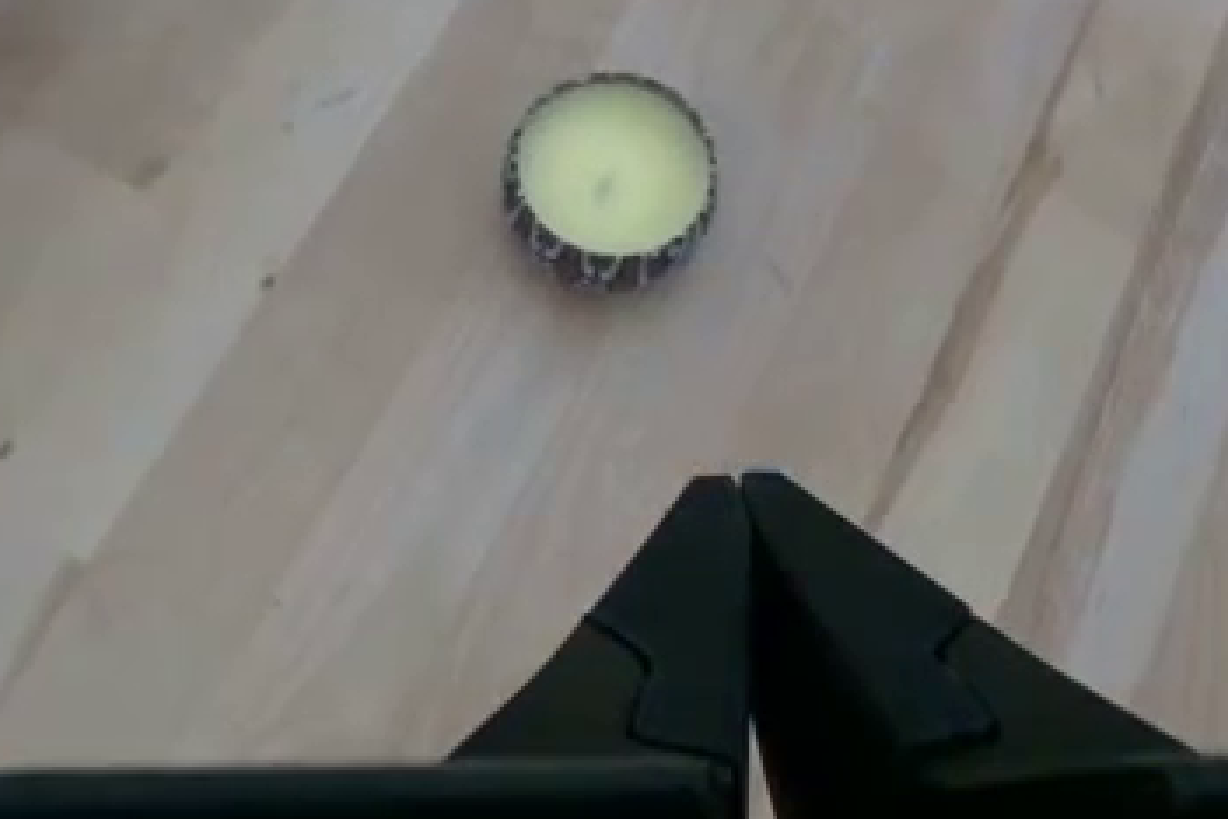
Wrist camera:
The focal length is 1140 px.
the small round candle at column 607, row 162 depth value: 33.0 cm
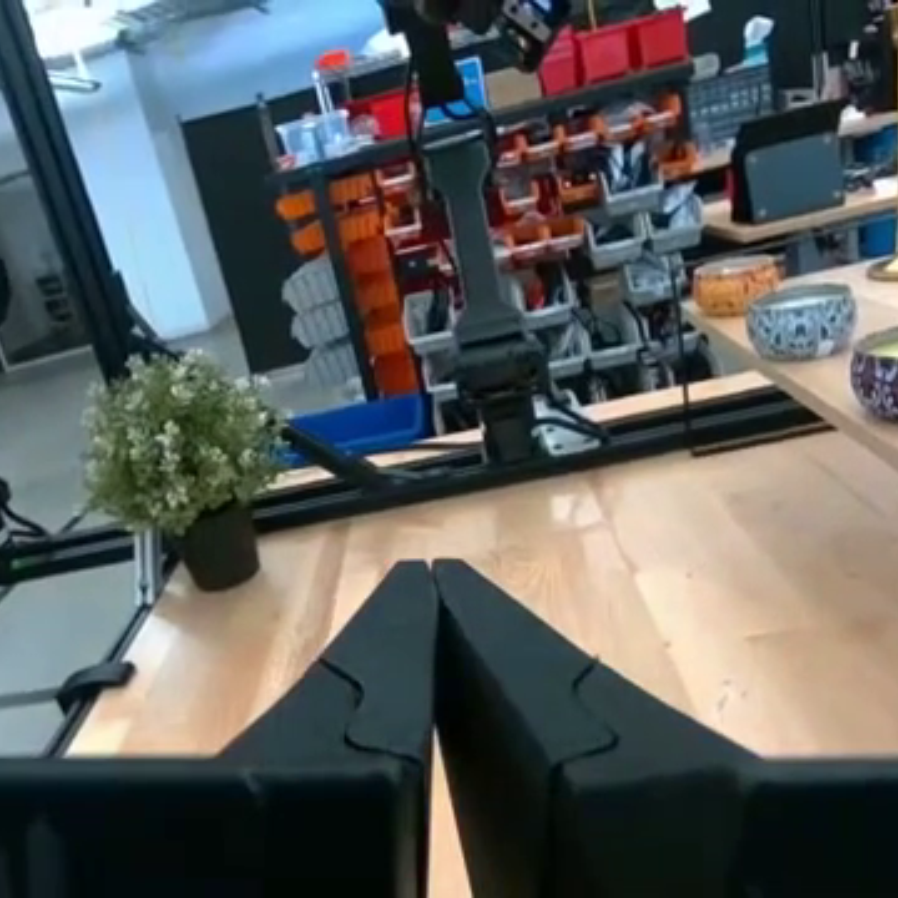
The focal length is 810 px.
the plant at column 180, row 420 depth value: 66.8 cm
